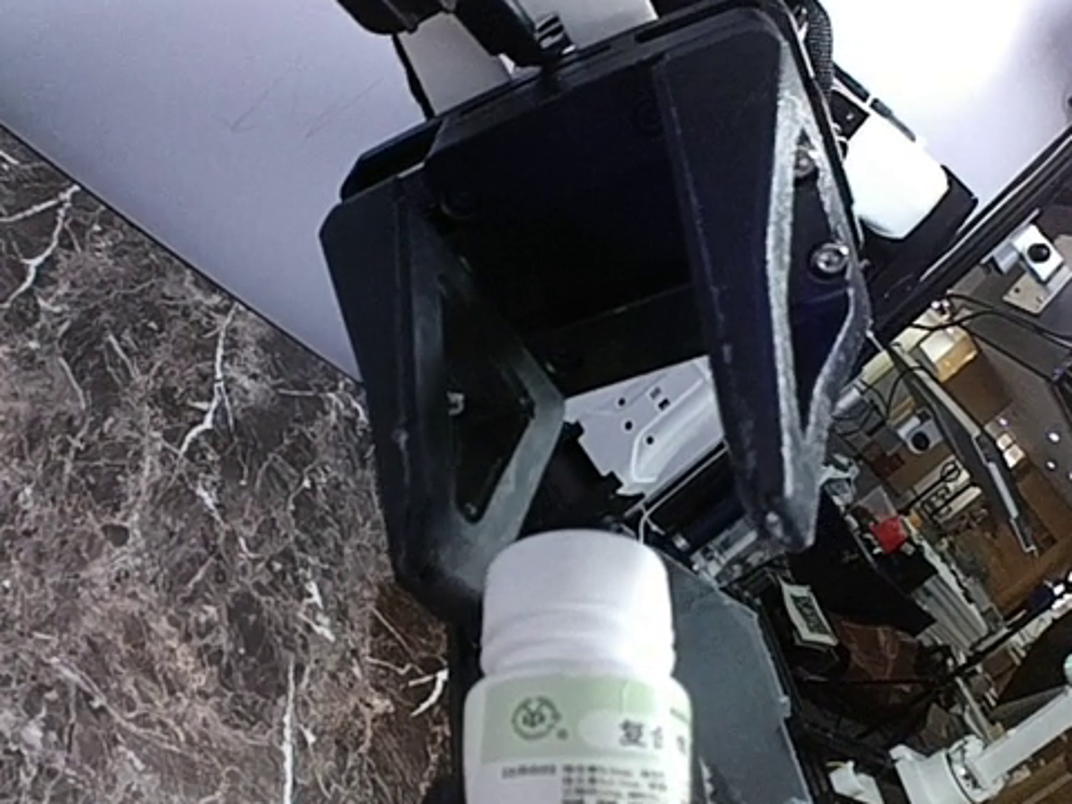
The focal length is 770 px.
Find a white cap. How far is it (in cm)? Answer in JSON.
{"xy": [577, 599], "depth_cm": 9.3}
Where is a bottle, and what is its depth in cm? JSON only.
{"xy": [577, 715], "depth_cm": 8.0}
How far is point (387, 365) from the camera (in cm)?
11.9
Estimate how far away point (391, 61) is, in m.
0.593
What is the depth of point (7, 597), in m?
0.290
